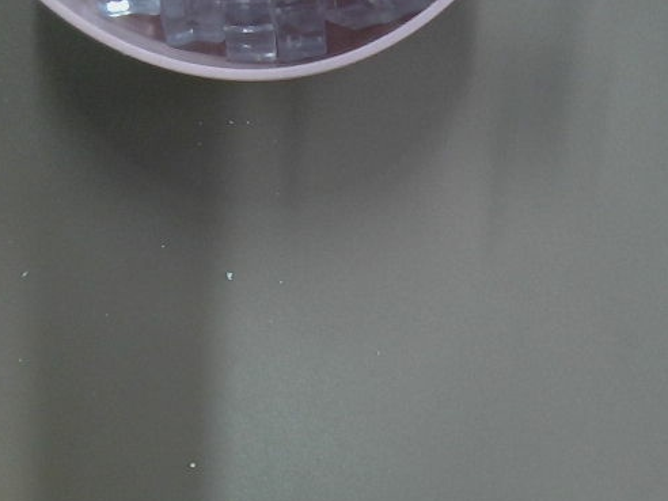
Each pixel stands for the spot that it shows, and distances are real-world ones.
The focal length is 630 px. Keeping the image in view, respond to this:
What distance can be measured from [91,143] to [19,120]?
3.5 centimetres

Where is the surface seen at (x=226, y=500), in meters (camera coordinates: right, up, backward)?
(-0.056, -0.130, -0.326)

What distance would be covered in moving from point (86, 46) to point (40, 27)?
0.022 meters

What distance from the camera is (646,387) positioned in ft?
1.054

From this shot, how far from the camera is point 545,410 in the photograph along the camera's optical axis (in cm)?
32.2

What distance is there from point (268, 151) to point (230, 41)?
0.207ft

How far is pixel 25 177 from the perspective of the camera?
0.305m

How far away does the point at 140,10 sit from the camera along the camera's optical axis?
245 mm

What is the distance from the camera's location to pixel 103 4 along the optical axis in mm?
238

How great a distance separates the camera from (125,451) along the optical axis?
32.2 cm

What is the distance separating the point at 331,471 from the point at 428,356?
0.258 ft

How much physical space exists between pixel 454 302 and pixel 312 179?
94mm

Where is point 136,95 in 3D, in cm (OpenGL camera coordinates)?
(-9.4, 7.3, -30.1)

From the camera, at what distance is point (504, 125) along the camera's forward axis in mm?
305

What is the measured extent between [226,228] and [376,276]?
7.8 cm

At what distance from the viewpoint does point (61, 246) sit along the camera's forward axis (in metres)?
0.309

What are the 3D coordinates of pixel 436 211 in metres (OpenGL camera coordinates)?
(0.051, 0.020, -0.310)

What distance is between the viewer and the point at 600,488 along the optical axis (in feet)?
1.074
